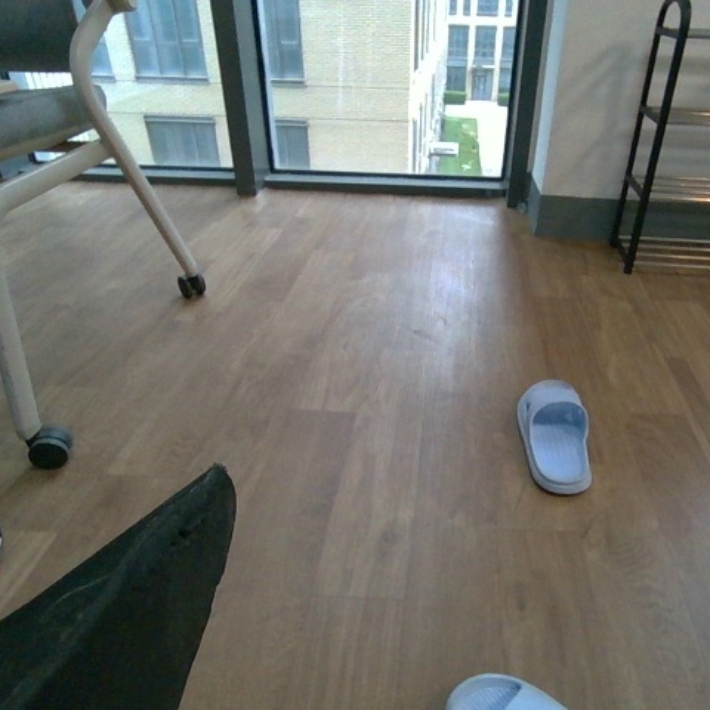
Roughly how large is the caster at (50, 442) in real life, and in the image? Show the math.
Real size ~ 5.8 cm
Edges: (50, 426), (50, 469)
Apparent size = 469 - 426 = 43 px
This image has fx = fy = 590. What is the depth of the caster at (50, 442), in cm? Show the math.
Depth = focal length * real size / apparent size = 590 * 5.8 / 43 = 79.6 cm
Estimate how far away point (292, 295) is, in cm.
126.1
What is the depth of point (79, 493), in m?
0.763
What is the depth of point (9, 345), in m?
0.759
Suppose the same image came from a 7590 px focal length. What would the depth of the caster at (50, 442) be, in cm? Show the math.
Depth = focal length * real size / apparent size = 7590 * 5.8 / 43 = 1023.8 cm
